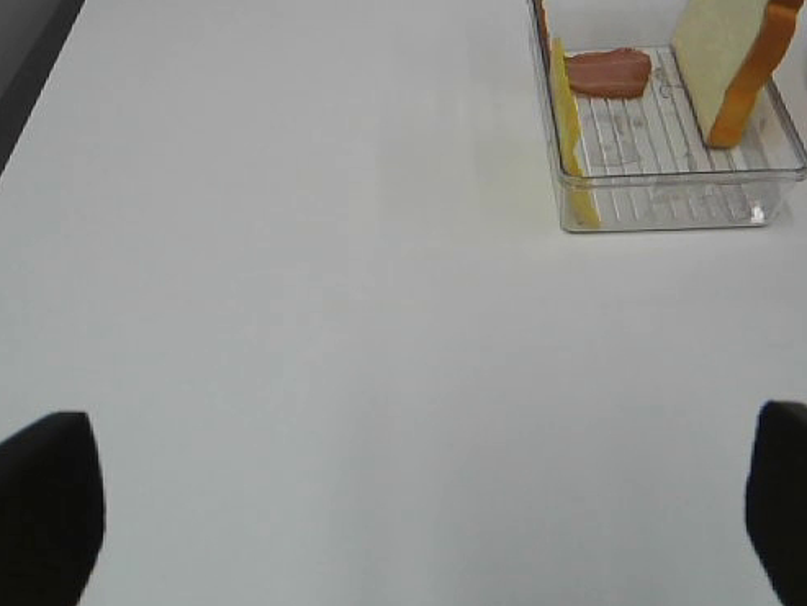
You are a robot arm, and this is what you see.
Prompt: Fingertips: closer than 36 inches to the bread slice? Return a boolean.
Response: true

